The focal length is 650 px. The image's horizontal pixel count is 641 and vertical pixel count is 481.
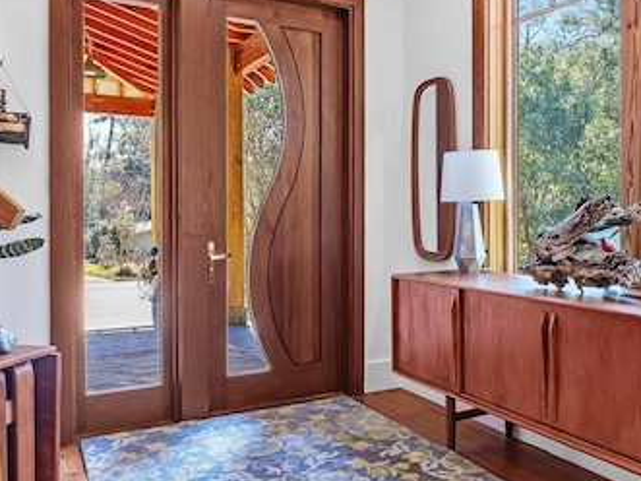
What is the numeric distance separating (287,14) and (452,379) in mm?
2344

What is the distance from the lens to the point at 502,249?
3468 millimetres

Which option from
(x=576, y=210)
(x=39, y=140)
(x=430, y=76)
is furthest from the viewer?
(x=430, y=76)

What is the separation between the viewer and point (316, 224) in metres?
4.08

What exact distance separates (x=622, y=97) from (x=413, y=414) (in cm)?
205

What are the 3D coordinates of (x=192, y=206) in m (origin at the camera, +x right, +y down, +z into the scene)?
(-0.70, -0.20, 3.66)

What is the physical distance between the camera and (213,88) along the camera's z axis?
3.68 m

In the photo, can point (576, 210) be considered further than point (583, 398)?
Yes

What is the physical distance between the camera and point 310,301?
4.11 meters

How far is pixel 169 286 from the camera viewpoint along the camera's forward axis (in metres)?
3.70

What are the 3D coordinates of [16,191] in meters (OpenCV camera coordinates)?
(-1.45, -0.25, 3.22)

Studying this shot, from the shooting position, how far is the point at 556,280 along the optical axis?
99.8 inches

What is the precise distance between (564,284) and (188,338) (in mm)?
2090

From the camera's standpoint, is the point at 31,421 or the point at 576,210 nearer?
the point at 31,421

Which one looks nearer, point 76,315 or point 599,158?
point 599,158

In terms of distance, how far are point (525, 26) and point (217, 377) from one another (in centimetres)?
259

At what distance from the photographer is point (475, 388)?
2836mm

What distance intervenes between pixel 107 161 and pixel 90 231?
380mm

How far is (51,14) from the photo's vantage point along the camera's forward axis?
10.5ft

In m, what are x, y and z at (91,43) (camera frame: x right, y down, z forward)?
(-1.21, -1.06, 3.48)

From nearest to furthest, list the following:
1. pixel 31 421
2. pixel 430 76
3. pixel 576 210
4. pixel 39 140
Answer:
pixel 31 421
pixel 576 210
pixel 39 140
pixel 430 76

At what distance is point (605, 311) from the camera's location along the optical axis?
216 centimetres

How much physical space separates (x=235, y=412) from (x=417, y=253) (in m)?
1.40
